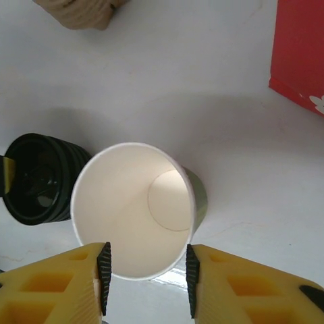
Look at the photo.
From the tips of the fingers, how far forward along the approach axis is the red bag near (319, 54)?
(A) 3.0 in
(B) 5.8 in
(A) 3.0 in
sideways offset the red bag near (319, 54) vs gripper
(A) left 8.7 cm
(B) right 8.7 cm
(B) right 8.7 cm
